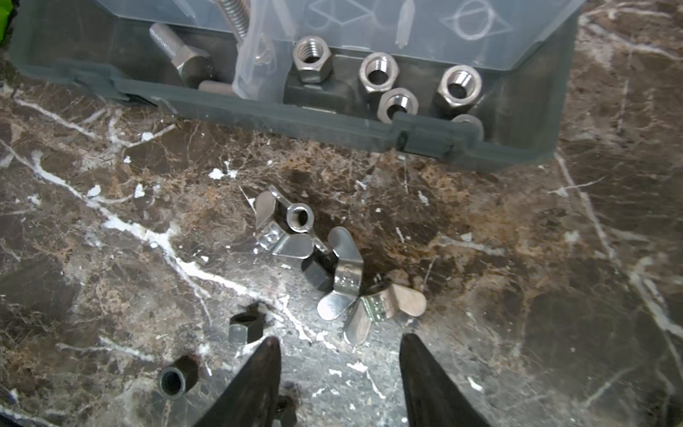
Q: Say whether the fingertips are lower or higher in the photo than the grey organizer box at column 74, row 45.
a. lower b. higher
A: a
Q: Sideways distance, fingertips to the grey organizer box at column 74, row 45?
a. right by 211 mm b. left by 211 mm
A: b
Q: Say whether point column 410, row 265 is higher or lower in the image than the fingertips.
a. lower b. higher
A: b
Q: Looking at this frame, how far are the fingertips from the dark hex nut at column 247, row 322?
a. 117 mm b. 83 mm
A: b
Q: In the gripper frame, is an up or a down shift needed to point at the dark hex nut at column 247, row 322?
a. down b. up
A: a
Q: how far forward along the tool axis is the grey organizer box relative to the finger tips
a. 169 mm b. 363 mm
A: a
